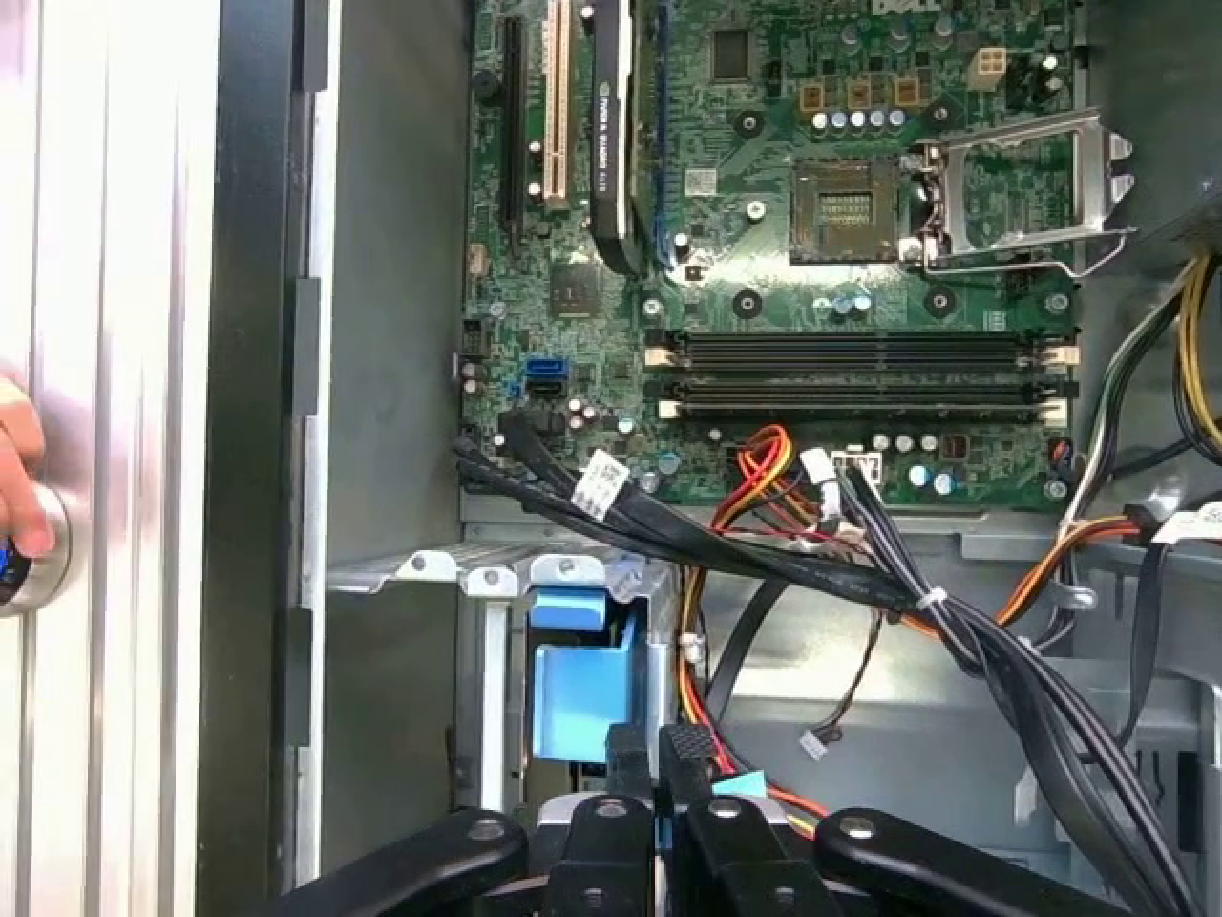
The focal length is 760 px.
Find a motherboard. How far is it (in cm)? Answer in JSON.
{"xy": [697, 234], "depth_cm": 31.0}
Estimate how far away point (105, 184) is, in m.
0.373
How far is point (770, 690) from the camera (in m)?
0.319
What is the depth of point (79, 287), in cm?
37.5
